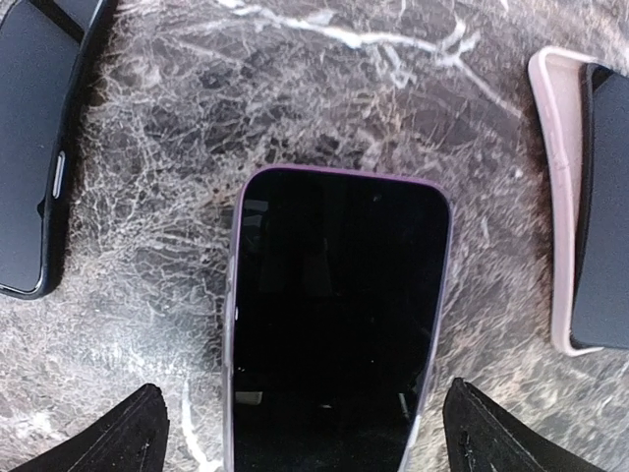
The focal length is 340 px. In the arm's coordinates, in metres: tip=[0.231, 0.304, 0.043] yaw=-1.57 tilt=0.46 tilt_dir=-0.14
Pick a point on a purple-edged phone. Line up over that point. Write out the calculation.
Purple-edged phone: at (335, 324)
Going straight down, the gripper lands at: (303, 387)
Error right in the picture ≈ 0.010 m
Error up in the picture ≈ 0.023 m
Picture right, in the arm's axes = (cos(yaw), sin(yaw)) = (cos(-1.57), sin(-1.57)) = (0.001, -1.000)
Picture up, in the arm's axes = (-sin(yaw), cos(yaw)) = (1.000, 0.001)
Move = error right × picture right + error up × picture up = 0.010 × (0.001, -1.000) + 0.023 × (1.000, 0.001) = (0.023, -0.010) m
Target = tip + move = (0.231, 0.304) + (0.023, -0.010) = (0.254, 0.294) m
Distance to move = √(0.023² + (-0.010)²) = 0.025 m
Lined up to begin with (within 0.02 m)? 0.025 ≥ 0.02, so no
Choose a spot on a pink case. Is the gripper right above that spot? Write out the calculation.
Pink case: at (563, 199)
Going straight down, the gripper lands at: (303, 387)
Error right in the picture ≈ 0.114 m
Error up in the picture ≈ 0.068 m
Picture right, in the arm's axes = (cos(yaw), sin(yaw)) = (cos(-1.57), sin(-1.57)) = (0.001, -1.000)
Picture up, in the arm's axes = (-sin(yaw), cos(yaw)) = (1.000, 0.001)
Move = error right × picture right + error up × picture up = 0.114 × (0.001, -1.000) + 0.068 × (1.000, 0.001) = (0.068, -0.114) m
Target = tip + move = (0.231, 0.304) + (0.068, -0.114) = (0.299, 0.190) m
Distance to move = √(0.068² + (-0.114)²) = 0.133 m
Lined up (within 0.02 m)? 0.133 ≥ 0.02, so no
